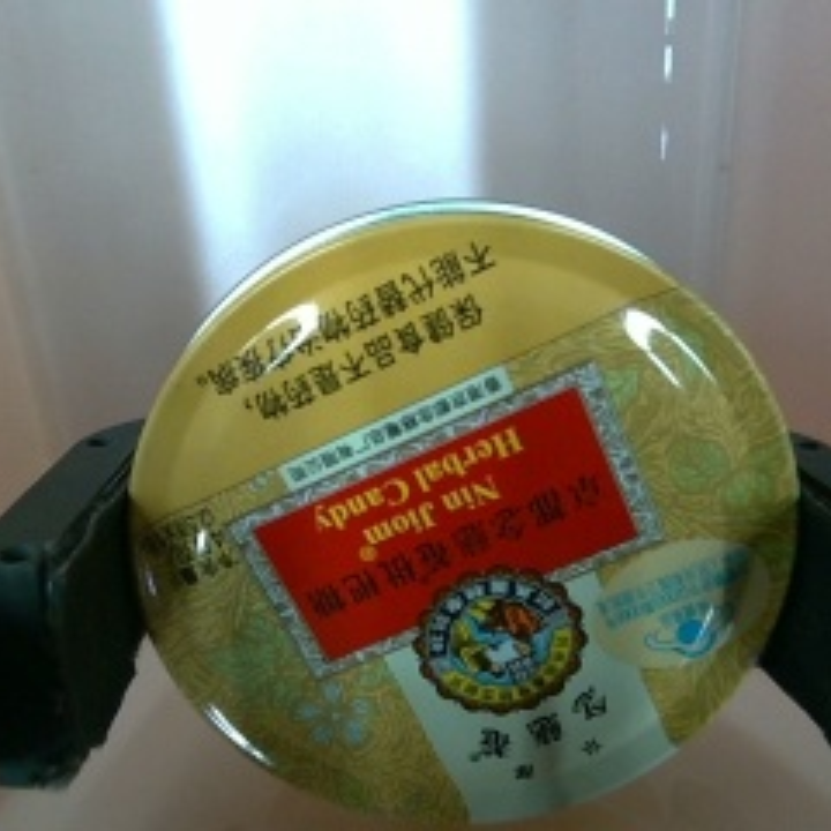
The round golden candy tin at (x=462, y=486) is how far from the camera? 0.068 metres
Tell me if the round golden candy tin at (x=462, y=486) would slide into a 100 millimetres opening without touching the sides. yep
